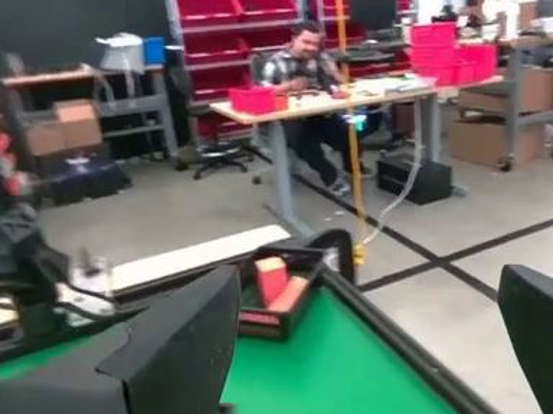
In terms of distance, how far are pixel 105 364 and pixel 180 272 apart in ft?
2.220

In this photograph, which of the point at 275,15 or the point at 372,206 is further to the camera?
the point at 275,15

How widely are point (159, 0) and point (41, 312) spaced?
14.230 feet

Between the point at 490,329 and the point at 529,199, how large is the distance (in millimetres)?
1492

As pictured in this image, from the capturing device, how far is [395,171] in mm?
3272

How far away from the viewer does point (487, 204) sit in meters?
2.904

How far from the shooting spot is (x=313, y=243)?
27.85 inches

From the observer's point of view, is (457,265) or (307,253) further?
(457,265)

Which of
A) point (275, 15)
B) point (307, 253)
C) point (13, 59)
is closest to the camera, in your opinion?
point (307, 253)

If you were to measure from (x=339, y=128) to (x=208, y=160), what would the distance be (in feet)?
5.158

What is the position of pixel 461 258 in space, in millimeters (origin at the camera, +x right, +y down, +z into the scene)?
(955, 263, 2308)

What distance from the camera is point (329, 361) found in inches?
20.33

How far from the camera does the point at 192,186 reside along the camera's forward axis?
3950 mm

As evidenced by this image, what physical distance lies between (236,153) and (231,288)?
4.323 metres

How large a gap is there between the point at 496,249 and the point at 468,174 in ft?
4.082

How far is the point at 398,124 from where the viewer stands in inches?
167.80

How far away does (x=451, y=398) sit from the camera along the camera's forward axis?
42.7cm

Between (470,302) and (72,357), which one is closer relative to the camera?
(72,357)

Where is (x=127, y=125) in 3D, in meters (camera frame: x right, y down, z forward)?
(-1.385, -0.769, 4.536)

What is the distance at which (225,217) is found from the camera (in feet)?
10.517

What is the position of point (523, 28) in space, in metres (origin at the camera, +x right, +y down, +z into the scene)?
(1.791, -1.302, 3.174)

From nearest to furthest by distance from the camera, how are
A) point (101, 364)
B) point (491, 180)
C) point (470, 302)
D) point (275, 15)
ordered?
point (101, 364) < point (470, 302) < point (491, 180) < point (275, 15)

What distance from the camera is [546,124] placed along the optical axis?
11.353 ft
